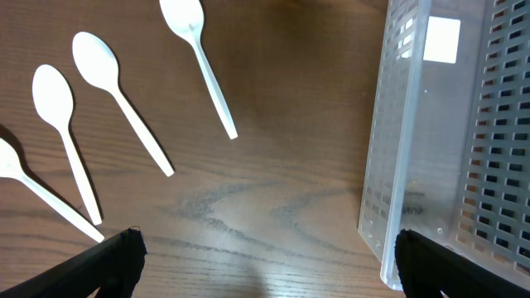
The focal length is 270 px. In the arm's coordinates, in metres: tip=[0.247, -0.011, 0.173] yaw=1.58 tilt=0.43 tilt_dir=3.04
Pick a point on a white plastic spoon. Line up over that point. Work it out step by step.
White plastic spoon: at (52, 93)
Where the gripper would land: (256, 176)
Offset right in the picture ≈ -0.206 m
Offset up in the picture ≈ 0.082 m
Picture right, in the arm's axes = (cos(yaw), sin(yaw)) = (cos(1.58), sin(1.58)) = (-0.009, 1.000)
Picture up, in the arm's axes = (-sin(yaw), cos(yaw)) = (-1.000, -0.009)
Move = offset right · picture right + offset up · picture up = -0.206 · (-0.009, 1.000) + 0.082 · (-1.000, -0.009) = (-0.080, -0.207) m
Goal = tip + move = (0.247, -0.011) + (-0.080, -0.207) = (0.167, -0.218) m
Distance to move = √((-0.080)² + (-0.207)²) = 0.222 m
Lined up before the move (within 0.02 m)? 0.222 ≥ 0.02, so no
